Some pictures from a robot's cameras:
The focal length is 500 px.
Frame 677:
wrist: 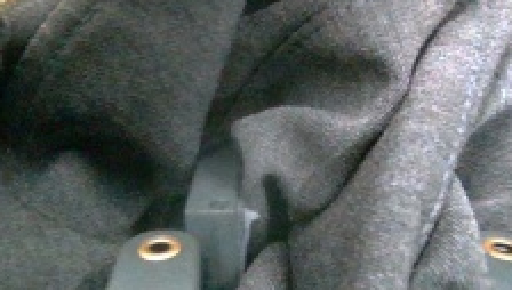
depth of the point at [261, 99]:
10cm
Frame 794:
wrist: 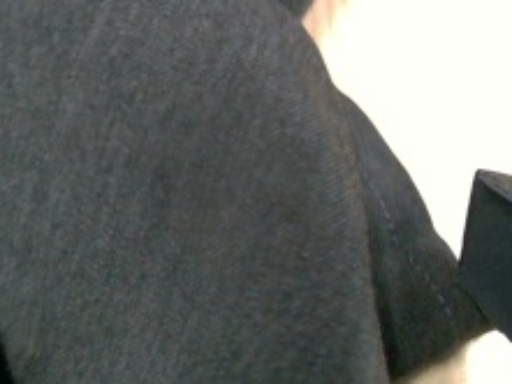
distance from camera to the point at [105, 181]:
6cm
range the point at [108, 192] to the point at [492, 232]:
6cm
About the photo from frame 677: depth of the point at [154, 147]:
9cm
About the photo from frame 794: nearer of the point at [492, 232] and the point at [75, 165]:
The point at [75, 165]
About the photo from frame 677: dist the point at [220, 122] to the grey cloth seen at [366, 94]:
3cm
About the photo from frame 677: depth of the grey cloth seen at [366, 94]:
9cm
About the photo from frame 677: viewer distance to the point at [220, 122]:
10cm
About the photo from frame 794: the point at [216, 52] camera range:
7cm
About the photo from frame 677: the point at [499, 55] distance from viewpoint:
9cm
